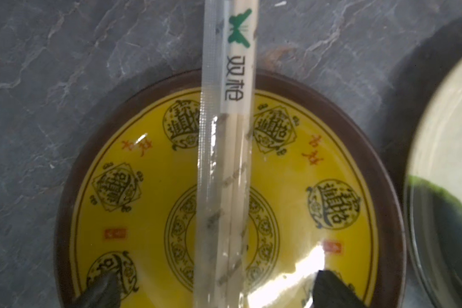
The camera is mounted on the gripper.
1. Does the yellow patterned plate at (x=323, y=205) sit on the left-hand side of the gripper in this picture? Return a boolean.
false
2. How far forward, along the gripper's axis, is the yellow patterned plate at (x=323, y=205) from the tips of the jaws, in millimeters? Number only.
40
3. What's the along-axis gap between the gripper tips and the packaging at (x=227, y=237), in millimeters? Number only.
22
